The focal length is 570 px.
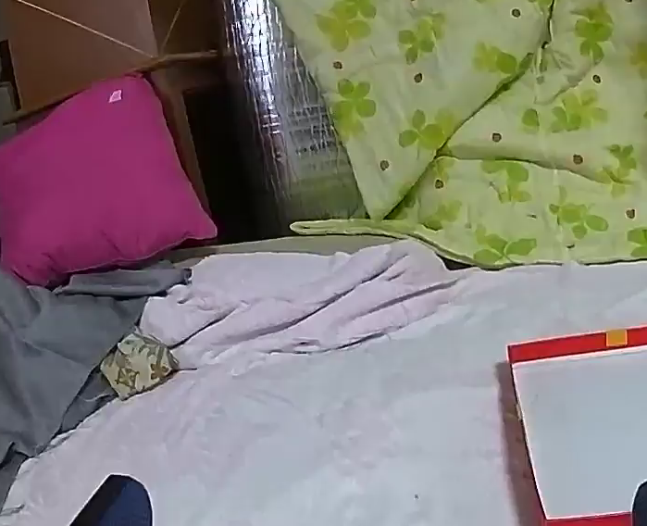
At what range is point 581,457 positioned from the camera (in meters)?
0.434

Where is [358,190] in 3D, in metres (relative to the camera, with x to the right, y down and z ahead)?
(0.074, -0.157, 1.218)

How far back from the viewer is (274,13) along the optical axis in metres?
1.172

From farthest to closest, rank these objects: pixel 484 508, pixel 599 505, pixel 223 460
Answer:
pixel 223 460 > pixel 484 508 > pixel 599 505

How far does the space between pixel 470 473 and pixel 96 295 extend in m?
0.663

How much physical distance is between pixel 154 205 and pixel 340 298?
0.380 meters

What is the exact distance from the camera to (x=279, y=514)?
1.549 ft

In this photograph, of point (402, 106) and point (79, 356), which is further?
point (402, 106)

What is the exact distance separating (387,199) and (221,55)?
0.518m

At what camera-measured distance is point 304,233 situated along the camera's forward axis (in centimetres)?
101.6

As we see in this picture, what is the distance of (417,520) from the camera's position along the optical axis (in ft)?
1.416

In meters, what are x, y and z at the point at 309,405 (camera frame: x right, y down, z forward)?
(-0.017, 0.160, 0.631)

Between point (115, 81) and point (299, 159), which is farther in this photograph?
point (299, 159)

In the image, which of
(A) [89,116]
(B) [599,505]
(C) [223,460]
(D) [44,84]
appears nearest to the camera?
(B) [599,505]

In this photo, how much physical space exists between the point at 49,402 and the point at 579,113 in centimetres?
105.5

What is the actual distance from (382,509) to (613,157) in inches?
32.19

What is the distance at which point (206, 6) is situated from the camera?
4.117ft

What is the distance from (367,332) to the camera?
787 mm

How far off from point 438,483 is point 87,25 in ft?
3.498

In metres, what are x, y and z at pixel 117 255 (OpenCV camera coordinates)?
(-0.355, -0.018, 0.933)

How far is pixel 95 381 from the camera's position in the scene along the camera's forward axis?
75.7 centimetres

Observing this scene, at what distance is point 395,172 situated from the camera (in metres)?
1.106
